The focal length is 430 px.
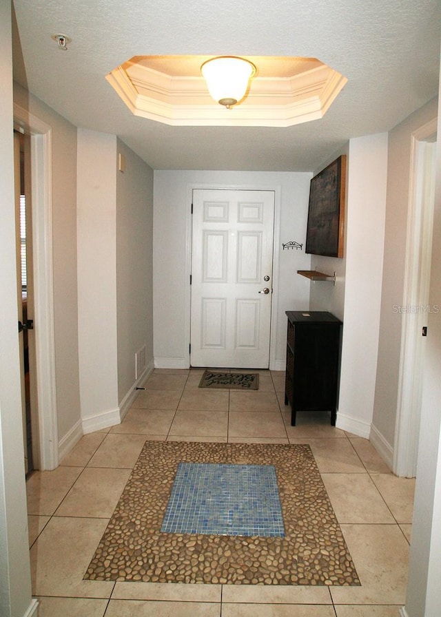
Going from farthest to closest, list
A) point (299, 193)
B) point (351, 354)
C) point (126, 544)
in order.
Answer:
1. point (299, 193)
2. point (351, 354)
3. point (126, 544)

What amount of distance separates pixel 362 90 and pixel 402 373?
5.39 ft

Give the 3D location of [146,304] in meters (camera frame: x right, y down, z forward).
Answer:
(-0.78, -0.05, 4.52)

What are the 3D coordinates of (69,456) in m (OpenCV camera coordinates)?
(-1.02, 1.00, 2.91)

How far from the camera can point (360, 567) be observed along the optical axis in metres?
1.96

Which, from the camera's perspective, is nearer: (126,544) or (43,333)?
(126,544)

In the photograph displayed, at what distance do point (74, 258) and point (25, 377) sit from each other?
48.6 inches

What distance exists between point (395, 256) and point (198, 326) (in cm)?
259

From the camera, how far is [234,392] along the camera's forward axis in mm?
4203

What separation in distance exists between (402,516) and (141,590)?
1420mm

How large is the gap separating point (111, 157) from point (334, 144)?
1690 mm

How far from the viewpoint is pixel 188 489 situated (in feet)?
8.37

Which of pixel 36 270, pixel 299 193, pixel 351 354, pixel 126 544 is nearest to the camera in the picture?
pixel 126 544

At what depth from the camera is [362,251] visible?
314 centimetres

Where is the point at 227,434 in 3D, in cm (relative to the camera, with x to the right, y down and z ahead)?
(6, 96, 330)

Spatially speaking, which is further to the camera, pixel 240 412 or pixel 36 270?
pixel 240 412

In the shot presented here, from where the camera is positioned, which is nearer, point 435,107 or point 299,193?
point 435,107

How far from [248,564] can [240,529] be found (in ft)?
0.78

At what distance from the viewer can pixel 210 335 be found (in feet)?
16.2

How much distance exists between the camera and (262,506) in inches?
94.0

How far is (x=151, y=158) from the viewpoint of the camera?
3.99 meters

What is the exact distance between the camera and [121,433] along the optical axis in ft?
10.7

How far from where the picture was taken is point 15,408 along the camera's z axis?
152 centimetres
